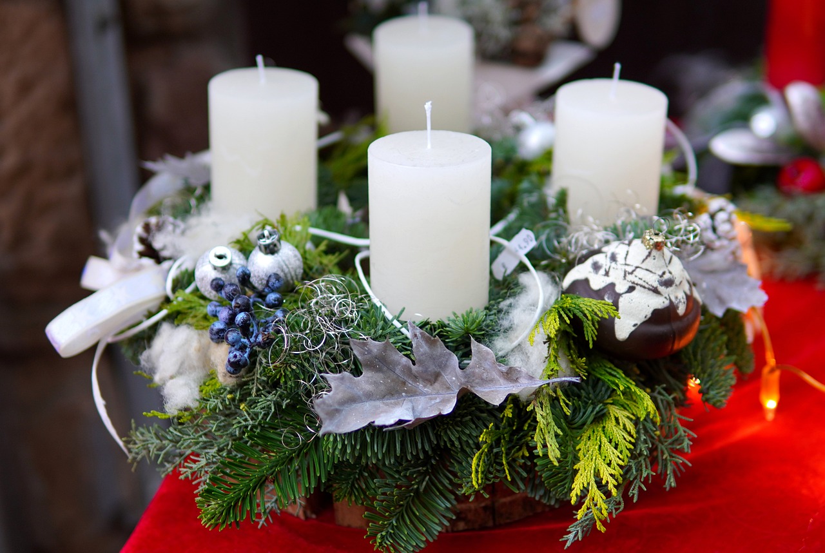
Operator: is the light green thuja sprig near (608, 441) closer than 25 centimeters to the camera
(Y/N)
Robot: N
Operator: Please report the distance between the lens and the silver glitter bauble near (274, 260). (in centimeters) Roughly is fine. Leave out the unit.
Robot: 58
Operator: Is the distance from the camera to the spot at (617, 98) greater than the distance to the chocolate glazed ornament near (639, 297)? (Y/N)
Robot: Y
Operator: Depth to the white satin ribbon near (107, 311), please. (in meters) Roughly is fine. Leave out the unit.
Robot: 0.59
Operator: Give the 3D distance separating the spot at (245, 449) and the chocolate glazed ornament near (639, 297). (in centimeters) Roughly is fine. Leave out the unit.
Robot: 20
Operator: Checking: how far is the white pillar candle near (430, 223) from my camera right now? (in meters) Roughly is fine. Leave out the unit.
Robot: 0.55
